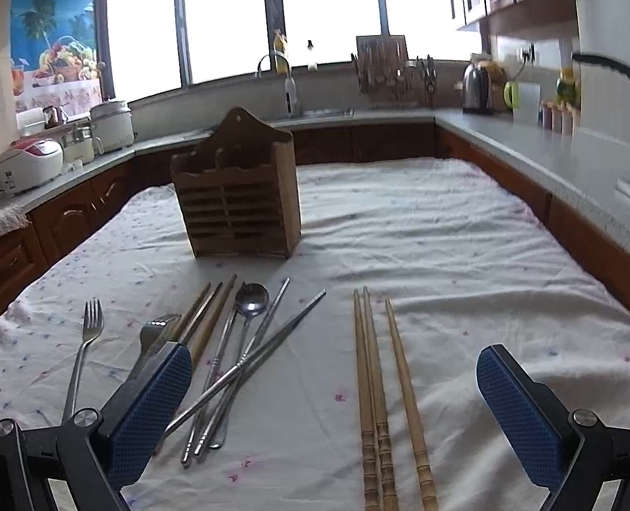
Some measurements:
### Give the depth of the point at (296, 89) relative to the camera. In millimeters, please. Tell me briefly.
Roughly 1712 mm.

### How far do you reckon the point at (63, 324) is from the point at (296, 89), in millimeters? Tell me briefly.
That's roughly 1723 mm.

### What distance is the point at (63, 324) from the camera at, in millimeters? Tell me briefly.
Maybe 311 mm.

